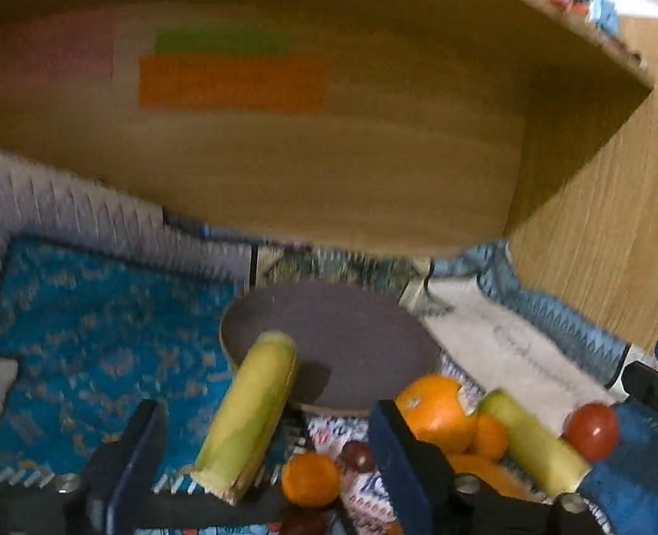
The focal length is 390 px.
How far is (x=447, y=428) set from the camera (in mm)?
208

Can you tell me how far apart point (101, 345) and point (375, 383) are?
0.234m

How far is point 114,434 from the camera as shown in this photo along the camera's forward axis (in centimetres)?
20.8

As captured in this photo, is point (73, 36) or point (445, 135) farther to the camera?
point (445, 135)

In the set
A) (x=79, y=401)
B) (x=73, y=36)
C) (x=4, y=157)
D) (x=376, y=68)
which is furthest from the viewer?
(x=376, y=68)

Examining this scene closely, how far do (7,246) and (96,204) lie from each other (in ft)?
0.266

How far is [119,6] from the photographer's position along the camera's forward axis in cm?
29.0

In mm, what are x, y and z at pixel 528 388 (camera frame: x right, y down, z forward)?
(199, 110, 326)

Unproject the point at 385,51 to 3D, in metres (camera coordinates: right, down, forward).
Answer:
(0.075, -0.257, 0.405)

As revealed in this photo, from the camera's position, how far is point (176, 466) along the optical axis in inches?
7.74

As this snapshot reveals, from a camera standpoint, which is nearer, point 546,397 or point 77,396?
point 77,396

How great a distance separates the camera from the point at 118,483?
0.200 ft

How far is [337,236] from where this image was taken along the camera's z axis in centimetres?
48.7

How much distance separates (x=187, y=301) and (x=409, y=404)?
0.242 meters

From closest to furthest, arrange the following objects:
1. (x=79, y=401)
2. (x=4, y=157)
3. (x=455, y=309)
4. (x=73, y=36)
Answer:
1. (x=4, y=157)
2. (x=79, y=401)
3. (x=73, y=36)
4. (x=455, y=309)

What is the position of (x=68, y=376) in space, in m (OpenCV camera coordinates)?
(-0.201, 0.082, 0.240)

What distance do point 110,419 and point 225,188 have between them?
280 millimetres

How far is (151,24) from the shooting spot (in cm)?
31.3

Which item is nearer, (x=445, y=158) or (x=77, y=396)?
(x=77, y=396)

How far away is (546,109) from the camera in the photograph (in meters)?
0.457

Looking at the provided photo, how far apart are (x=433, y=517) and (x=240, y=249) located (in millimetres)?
382

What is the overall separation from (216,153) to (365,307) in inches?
9.11

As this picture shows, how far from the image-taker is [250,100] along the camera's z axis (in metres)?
0.386
